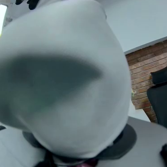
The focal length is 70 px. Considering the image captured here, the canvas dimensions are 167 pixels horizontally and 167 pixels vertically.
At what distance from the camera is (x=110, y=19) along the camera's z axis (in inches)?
27.95

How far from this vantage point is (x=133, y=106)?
2.119 ft

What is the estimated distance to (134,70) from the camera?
0.74m

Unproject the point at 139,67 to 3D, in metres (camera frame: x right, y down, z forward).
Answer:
(0.691, -0.182, 0.704)

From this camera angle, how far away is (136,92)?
0.72 metres

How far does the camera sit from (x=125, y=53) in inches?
28.22

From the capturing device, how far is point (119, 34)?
2.223 feet

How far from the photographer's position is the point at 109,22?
28.41 inches

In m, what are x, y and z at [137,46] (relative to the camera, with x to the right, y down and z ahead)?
(0.613, -0.392, 0.590)

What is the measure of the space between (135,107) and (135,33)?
87.7 cm

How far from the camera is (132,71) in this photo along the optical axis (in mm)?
750

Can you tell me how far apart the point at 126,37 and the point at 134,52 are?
22.1 centimetres

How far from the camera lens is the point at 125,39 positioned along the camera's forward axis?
0.65m

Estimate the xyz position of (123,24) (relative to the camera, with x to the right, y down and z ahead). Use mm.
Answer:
(547, -742, 629)
